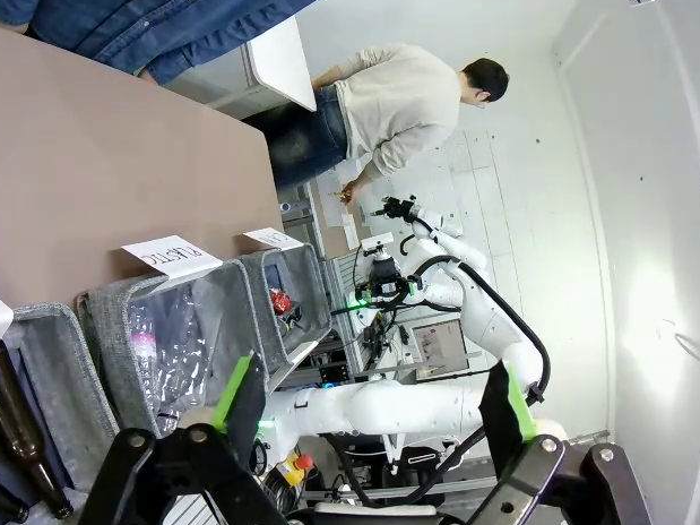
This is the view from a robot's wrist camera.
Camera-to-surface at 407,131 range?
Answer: 61.2 inches
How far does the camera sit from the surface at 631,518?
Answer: 2.5 inches
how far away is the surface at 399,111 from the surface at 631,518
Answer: 62.4 inches
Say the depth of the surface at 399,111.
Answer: 59.3 inches
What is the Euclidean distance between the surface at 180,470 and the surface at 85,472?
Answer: 16.0 inches
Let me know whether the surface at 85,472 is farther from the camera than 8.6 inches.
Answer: Yes
